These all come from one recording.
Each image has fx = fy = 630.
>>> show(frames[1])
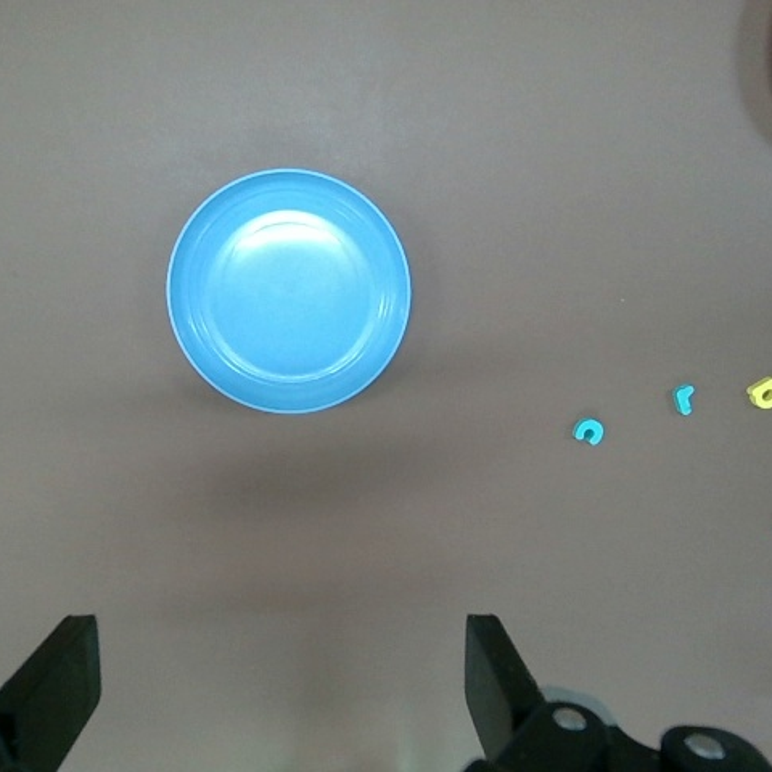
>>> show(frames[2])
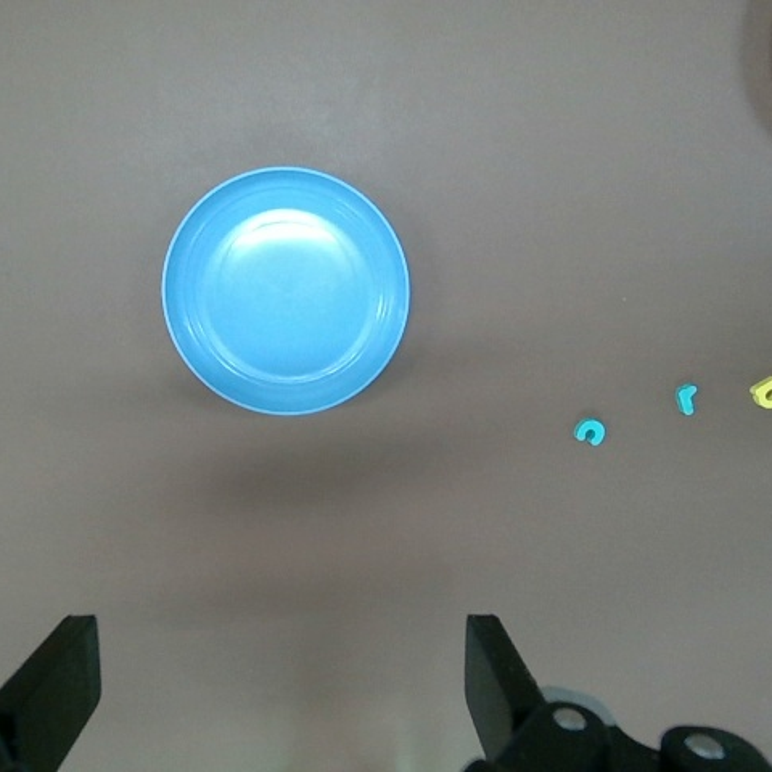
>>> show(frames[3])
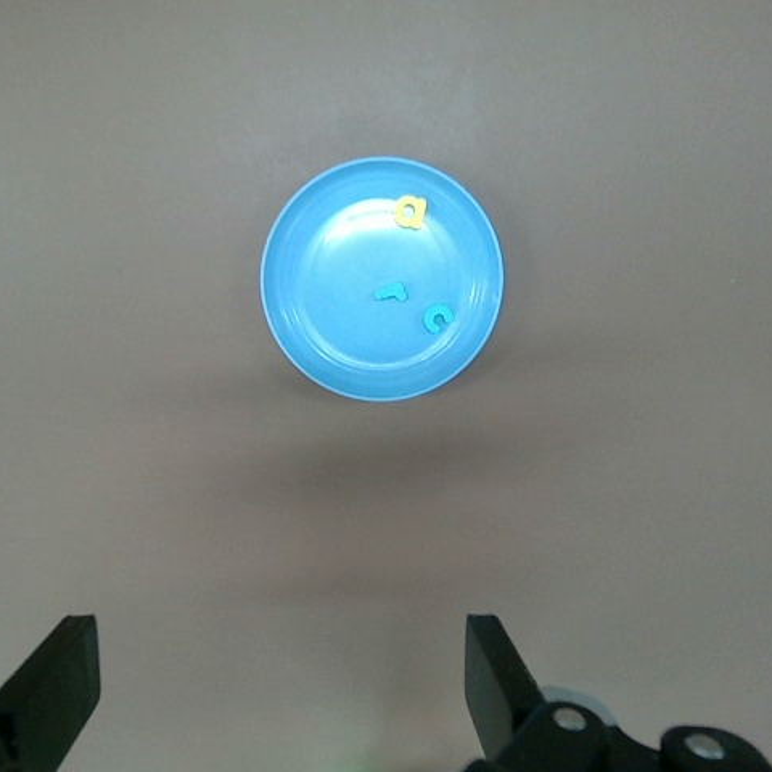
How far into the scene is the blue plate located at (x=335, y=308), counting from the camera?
53.6 centimetres, roughly.
